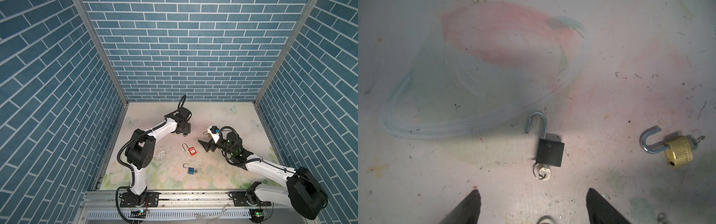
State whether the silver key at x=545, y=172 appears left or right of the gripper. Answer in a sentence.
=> For the silver key at x=545, y=172, it's right.
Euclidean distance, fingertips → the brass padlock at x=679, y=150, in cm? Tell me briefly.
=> Estimated at 22 cm.
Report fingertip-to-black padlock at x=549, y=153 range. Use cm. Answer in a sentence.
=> It measures 7 cm.
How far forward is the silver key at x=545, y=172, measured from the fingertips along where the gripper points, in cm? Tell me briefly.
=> Roughly 6 cm.
